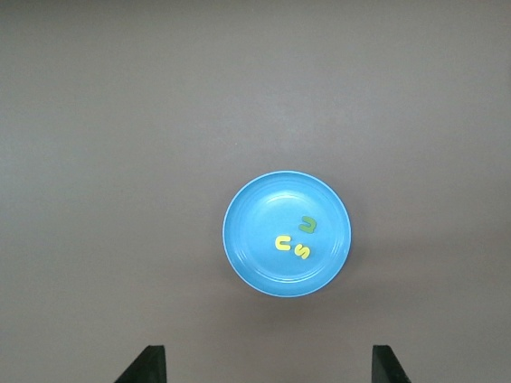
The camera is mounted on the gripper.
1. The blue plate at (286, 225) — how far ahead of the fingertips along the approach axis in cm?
40 centimeters
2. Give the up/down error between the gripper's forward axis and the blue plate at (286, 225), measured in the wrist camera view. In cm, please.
2 centimeters up
